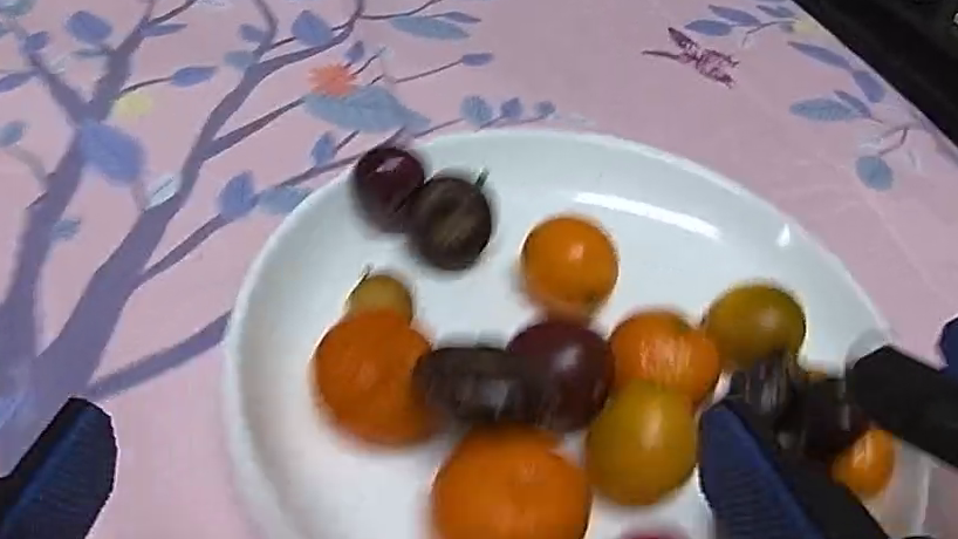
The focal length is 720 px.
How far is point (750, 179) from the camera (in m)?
0.363
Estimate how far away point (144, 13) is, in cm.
43.2
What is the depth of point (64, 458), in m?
0.091
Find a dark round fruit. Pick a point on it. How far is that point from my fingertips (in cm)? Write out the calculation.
Where the fingertips would meet: at (403, 396), depth ≈ 13.1 cm
Dark round fruit: at (385, 174), depth ≈ 28.0 cm
Ahead = object depth - fingertip depth = 28.0 - 13.1 = 14.9 cm
Right of the fingertips ≈ -0.7 cm
Down from the fingertips ≈ -4.8 cm
Total distance = √(ahead² + right² + down²) = √(14.9² + (-0.7)² + (-4.8)²) = 15.7 cm
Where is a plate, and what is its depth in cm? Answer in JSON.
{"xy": [340, 512], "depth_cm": 19.9}
